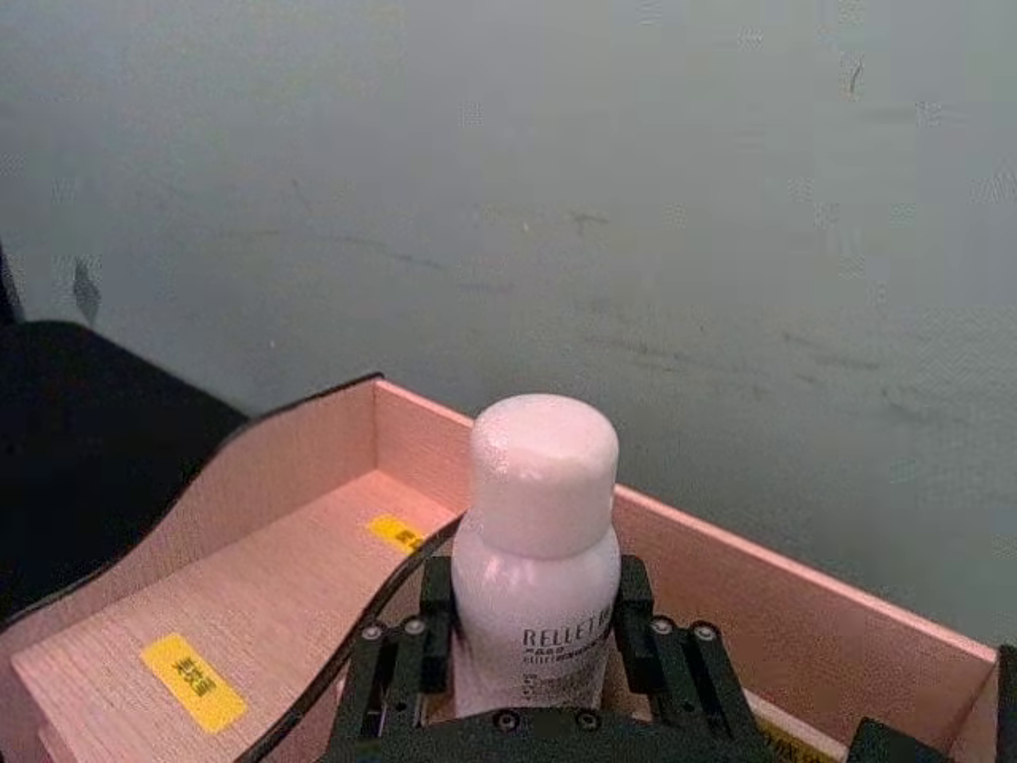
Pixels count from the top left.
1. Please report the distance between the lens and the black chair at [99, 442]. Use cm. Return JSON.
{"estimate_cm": 49.9}
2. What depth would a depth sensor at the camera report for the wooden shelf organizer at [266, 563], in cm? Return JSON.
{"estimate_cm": 27.1}
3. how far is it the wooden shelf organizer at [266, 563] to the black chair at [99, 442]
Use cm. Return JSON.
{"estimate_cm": 32.0}
